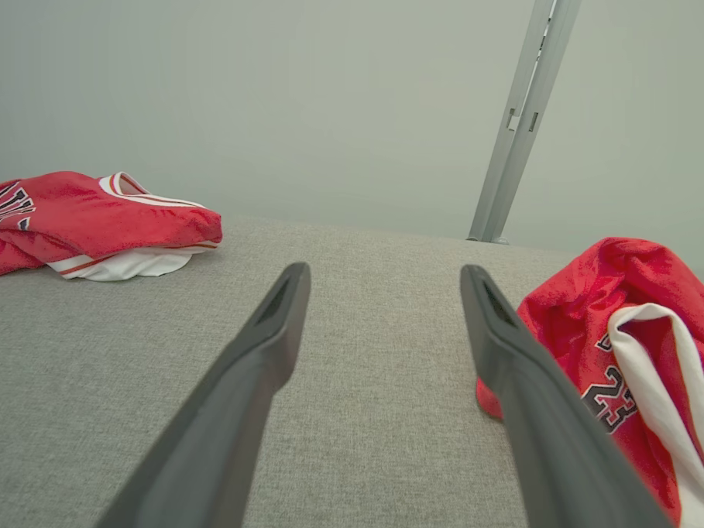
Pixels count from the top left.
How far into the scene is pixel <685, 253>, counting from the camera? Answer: It's about 31.1 inches away.
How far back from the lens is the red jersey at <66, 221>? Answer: Maybe 12.2 inches.
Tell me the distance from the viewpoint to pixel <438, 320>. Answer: It's 12.5 inches away.
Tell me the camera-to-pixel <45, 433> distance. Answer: The depth is 8.1 inches.
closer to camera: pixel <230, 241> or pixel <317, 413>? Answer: That would be pixel <317, 413>.
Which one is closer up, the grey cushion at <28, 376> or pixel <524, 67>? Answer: The closer one is the grey cushion at <28, 376>.
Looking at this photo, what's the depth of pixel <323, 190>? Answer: Roughly 29.5 inches from the viewpoint.
